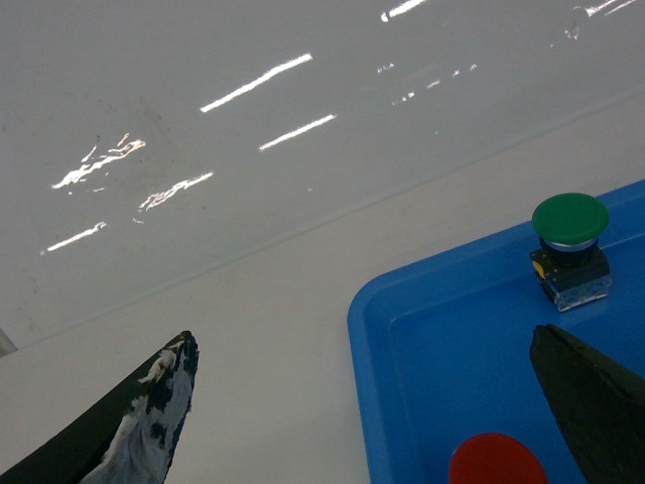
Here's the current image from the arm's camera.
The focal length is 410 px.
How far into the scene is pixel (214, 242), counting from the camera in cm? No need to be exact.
49
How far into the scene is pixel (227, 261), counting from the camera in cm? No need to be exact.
48
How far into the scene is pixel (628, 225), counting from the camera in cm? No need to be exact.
28
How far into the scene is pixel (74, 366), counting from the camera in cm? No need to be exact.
47
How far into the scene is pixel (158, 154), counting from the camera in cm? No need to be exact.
45
